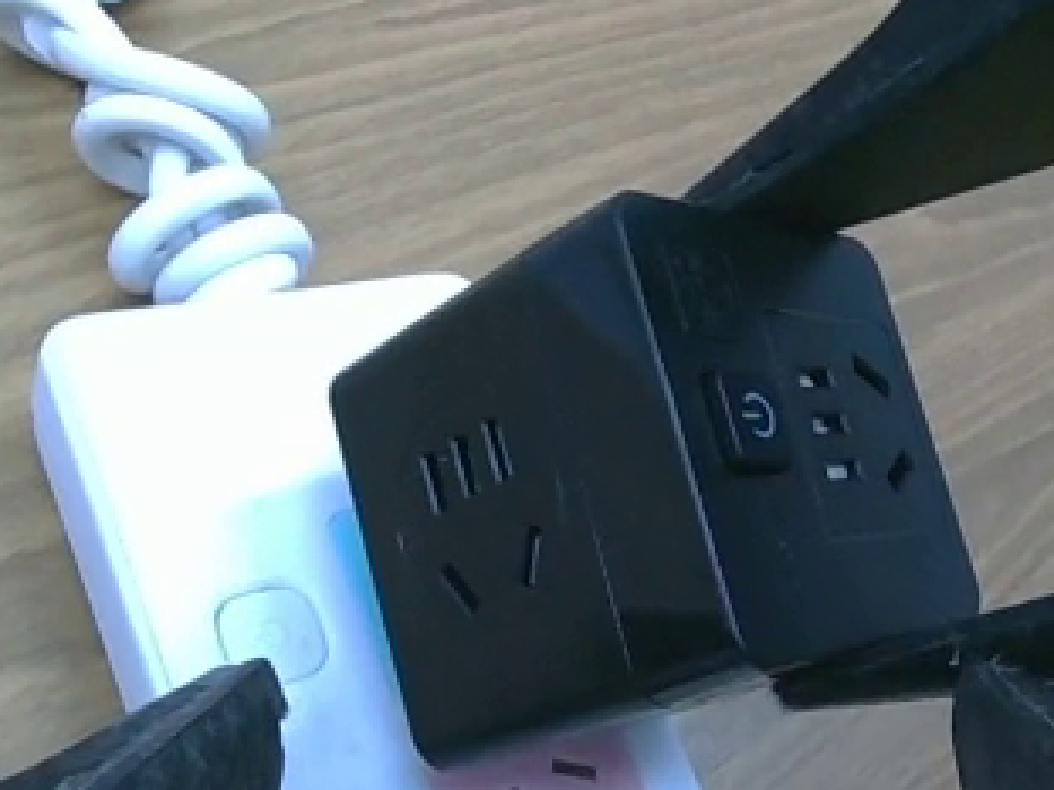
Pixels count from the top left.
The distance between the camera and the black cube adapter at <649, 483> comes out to 15 centimetres.
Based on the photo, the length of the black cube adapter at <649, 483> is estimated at 8 centimetres.
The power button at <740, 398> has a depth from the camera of 16 centimetres.
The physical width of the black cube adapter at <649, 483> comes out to 6 centimetres.
